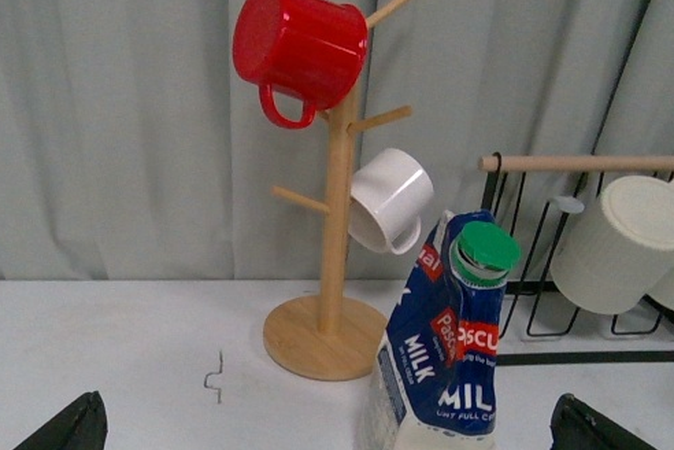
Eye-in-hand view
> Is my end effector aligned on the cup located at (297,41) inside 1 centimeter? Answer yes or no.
No
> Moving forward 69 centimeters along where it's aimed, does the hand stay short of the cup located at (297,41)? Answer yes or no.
No
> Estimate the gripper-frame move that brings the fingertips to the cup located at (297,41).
1.0 centimeters to the right, 2.9 centimeters up and 30.2 centimeters forward
